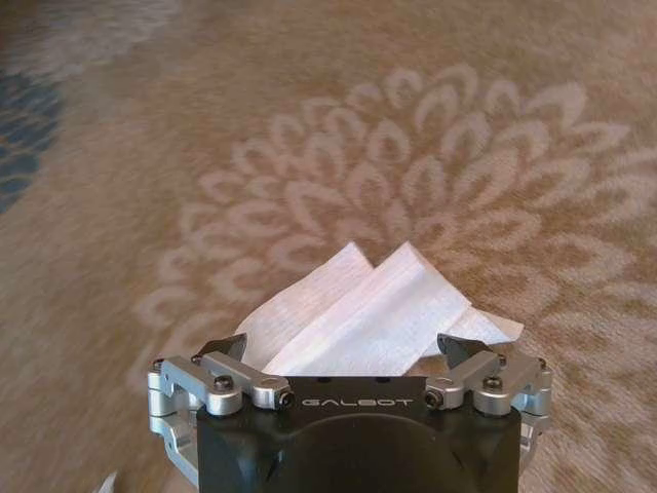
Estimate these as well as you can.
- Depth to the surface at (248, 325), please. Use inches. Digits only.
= 12
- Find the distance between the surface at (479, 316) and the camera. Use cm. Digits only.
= 26
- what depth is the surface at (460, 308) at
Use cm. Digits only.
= 27
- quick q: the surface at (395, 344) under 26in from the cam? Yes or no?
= yes
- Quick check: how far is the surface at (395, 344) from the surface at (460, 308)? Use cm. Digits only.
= 5
